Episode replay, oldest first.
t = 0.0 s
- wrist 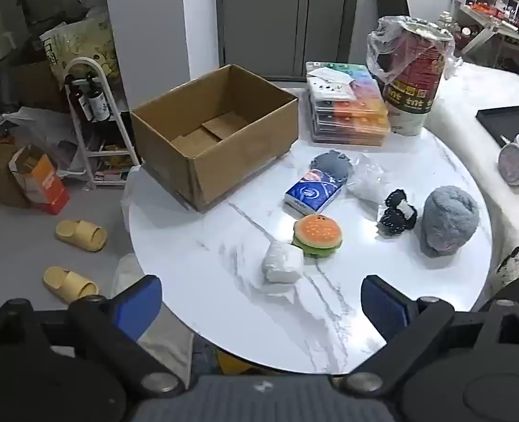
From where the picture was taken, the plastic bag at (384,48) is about 52 centimetres away.
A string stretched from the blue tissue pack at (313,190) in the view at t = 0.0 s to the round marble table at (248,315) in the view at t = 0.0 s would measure 19 centimetres.
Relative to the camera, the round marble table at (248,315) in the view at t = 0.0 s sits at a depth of 38 centimetres.
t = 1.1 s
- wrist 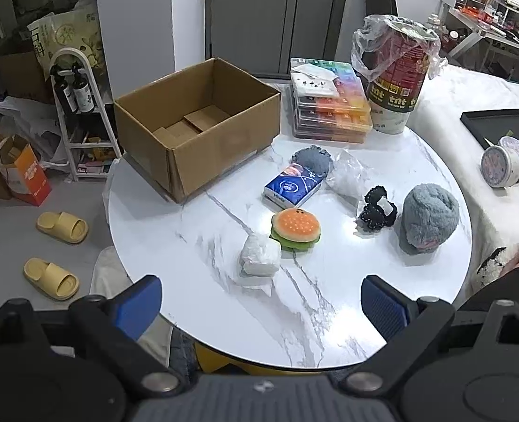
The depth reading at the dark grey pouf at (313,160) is 53 centimetres.
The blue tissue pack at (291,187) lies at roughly 48 centimetres from the camera.
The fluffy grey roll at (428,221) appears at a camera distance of 41 centimetres.
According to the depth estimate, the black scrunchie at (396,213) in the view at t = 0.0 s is 46 centimetres from the camera.
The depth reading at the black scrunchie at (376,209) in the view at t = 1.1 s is 46 centimetres.
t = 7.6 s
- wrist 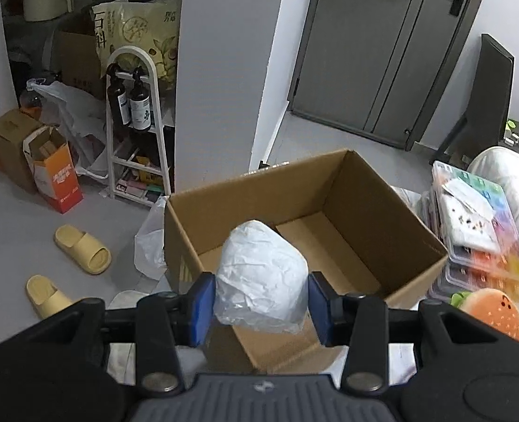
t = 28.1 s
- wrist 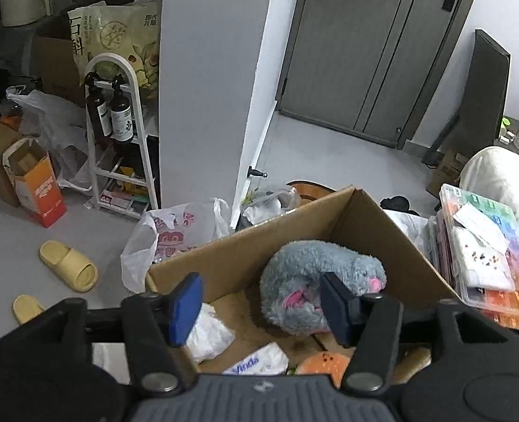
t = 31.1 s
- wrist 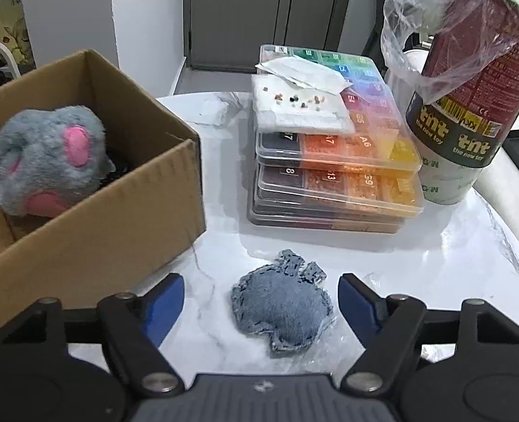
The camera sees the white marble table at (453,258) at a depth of 27 centimetres.
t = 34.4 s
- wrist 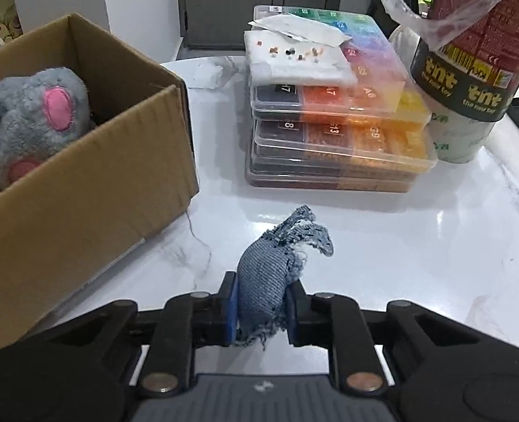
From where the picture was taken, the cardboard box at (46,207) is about 13 centimetres away.
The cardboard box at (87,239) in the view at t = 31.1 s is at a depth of 15 centimetres.
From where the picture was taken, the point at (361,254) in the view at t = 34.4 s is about 22 centimetres away.
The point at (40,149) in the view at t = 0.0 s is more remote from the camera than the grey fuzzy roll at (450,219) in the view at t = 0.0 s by 84 centimetres.
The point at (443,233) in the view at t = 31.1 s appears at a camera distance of 29 centimetres.
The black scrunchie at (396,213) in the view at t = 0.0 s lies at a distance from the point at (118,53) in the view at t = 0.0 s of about 101 centimetres.
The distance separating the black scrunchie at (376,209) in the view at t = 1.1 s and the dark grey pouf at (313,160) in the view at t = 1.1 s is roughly 13 centimetres.
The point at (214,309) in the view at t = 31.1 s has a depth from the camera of 23 centimetres.
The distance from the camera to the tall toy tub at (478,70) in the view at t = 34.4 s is 21 centimetres.
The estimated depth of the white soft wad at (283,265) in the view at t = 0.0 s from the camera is 39 centimetres.
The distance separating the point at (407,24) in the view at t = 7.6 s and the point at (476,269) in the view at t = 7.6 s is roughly 152 centimetres.
